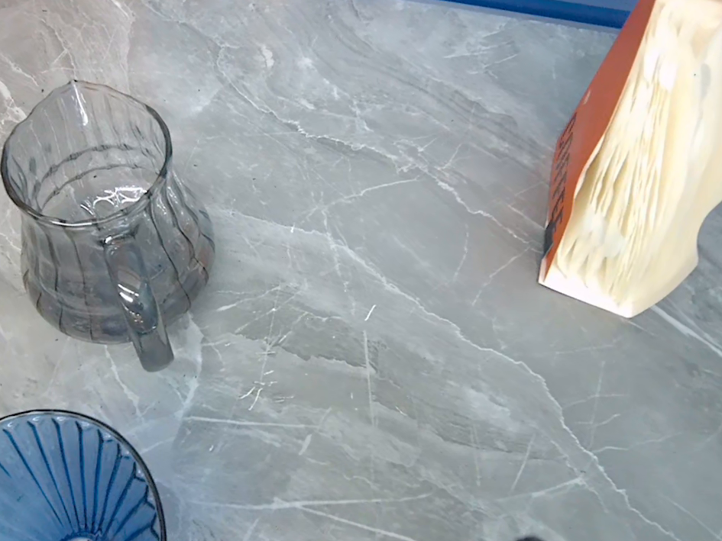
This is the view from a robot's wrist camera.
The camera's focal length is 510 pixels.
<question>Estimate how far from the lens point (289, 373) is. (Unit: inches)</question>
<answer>About 11.2 inches</answer>
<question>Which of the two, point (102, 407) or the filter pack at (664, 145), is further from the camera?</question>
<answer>The filter pack at (664, 145)</answer>
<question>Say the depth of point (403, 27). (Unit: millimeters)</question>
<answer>About 452 millimeters</answer>
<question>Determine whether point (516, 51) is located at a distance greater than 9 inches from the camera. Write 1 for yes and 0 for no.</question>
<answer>1</answer>
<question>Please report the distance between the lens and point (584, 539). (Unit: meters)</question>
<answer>About 0.280 meters</answer>
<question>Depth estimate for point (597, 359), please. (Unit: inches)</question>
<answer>About 13.0 inches</answer>
